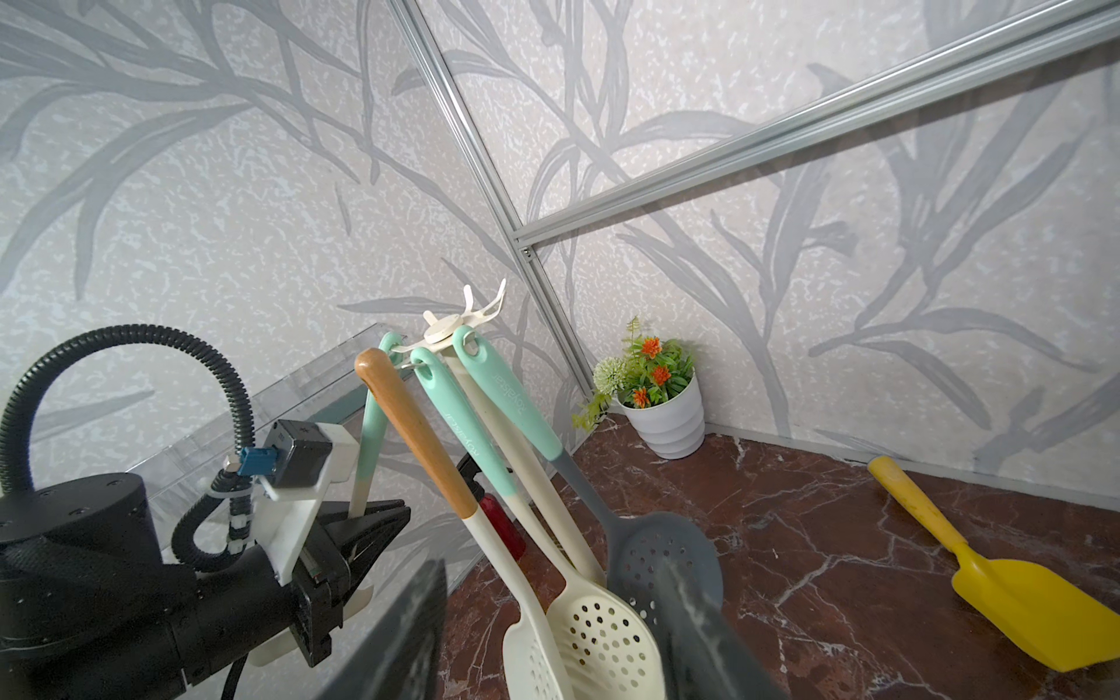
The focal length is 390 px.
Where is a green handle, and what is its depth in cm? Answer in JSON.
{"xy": [449, 399], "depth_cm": 25.1}
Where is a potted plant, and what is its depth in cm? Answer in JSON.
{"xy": [647, 377], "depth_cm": 59.9}
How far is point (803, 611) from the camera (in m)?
0.394
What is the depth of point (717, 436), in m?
0.641
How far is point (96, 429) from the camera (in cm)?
46.7
